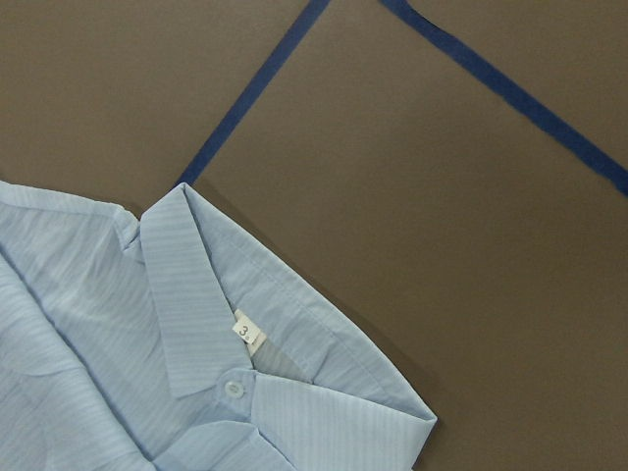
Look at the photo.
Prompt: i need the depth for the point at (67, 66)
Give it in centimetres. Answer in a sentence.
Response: The depth of the point at (67, 66) is 30.6 cm.

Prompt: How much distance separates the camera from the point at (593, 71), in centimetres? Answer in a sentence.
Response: The z-distance from the camera to the point at (593, 71) is 22.4 cm.

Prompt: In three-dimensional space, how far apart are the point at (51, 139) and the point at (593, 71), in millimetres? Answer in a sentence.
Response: Measured point to point, the point at (51, 139) and the point at (593, 71) are 332 mm apart.

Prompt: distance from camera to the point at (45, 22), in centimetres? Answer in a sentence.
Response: The point at (45, 22) is at a depth of 31.0 cm.

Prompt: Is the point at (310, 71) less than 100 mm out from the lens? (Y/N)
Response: N

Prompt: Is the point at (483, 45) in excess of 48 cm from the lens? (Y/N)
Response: N

